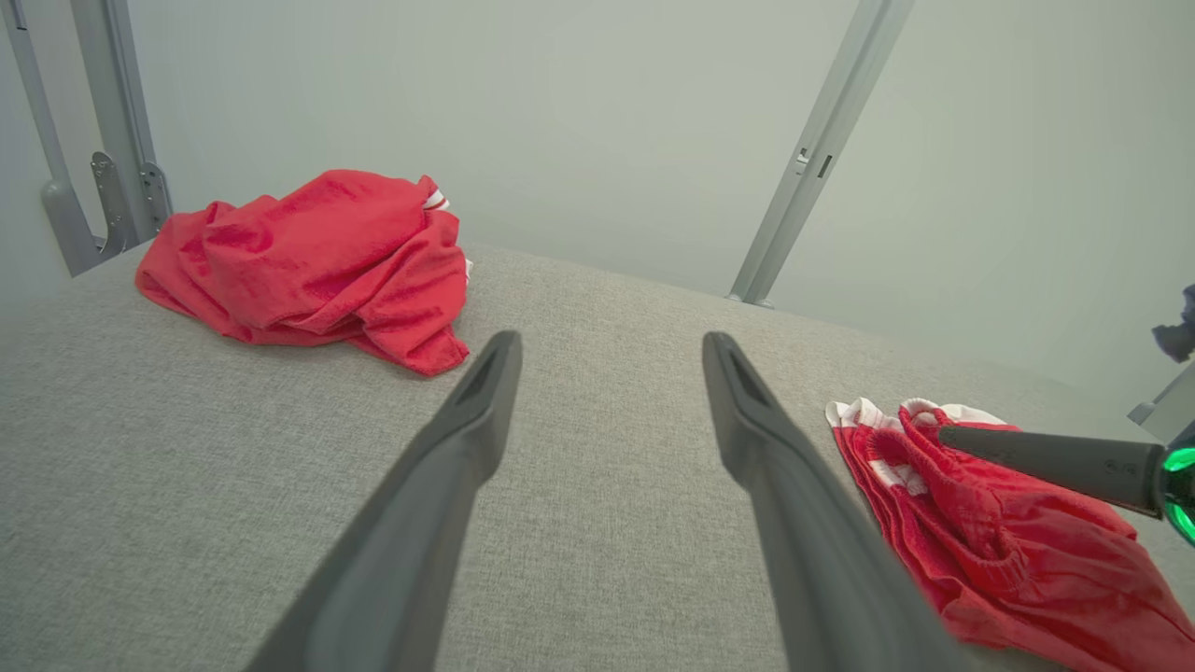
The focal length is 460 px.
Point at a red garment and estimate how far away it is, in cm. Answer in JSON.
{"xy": [321, 267], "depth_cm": 24.5}
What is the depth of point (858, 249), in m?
0.768
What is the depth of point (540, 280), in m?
0.404
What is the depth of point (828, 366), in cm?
39.3
